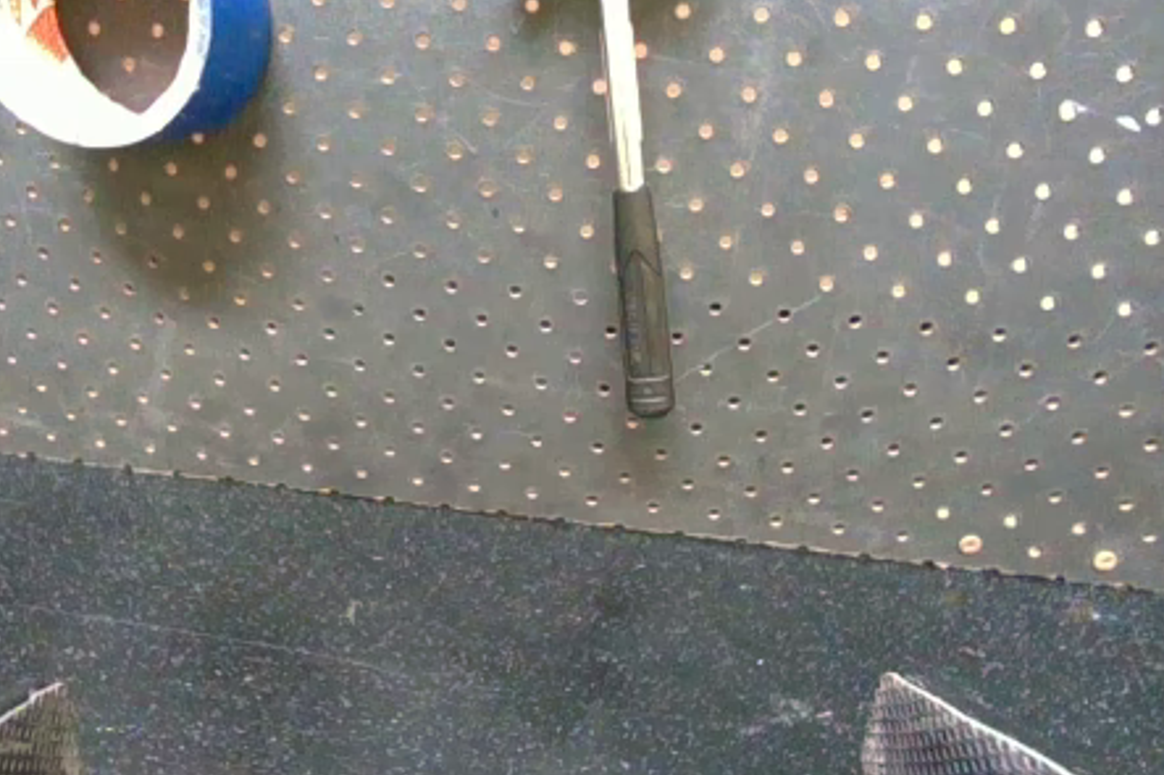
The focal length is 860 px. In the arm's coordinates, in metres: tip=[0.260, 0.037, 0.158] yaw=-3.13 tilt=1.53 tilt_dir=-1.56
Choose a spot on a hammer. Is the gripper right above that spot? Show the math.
Hammer: pixel (626, 187)
Where the gripper would land: below the picture
Gap right in the picture ≈ 0.050 m
Gap up in the picture ≈ 0.240 m
Picture right, in the arm's axes = (cos(yaw), sin(yaw)) = (cos(-3.13), sin(-3.13)) = (-1.000, -0.012)
Picture up, in the arm's axes = (-sin(yaw), cos(yaw)) = (0.012, -1.000)
Move = gap right * picture right + gap up * picture up = 0.050 * (-1.000, -0.012) + 0.240 * (0.012, -1.000) = (-0.047, -0.241) m
New position = tip + move = (0.260, 0.037) + (-0.047, -0.241) = (0.213, -0.204) m
Length of the move = sqrt((-0.047)^2 + (-0.241)^2) = 0.246 m
Lined up (within 0.02 m)? 0.246 >= 0.02, so no
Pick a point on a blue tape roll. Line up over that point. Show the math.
Blue tape roll: pixel (111, 35)
Where the gripper would land: below the picture
Gap right in the picture ≈ -0.145 m
Gap up in the picture ≈ 0.282 m
Picture right, in the arm's axes = (cos(yaw), sin(yaw)) = (cos(-3.13), sin(-3.13)) = (-1.000, -0.012)
Picture up, in the arm's axes = (-sin(yaw), cos(yaw)) = (0.012, -1.000)
Move = gap right * picture right + gap up * picture up = -0.145 * (-1.000, -0.012) + 0.282 * (0.012, -1.000) = (0.148, -0.280) m
New position = tip + move = (0.260, 0.037) + (0.148, -0.280) = (0.408, -0.243) m
Length of the move = sqrt(0.148^2 + (-0.280)^2) = 0.317 m
Lined up to begin with (within 0.02 m)? 0.317 >= 0.02, so no
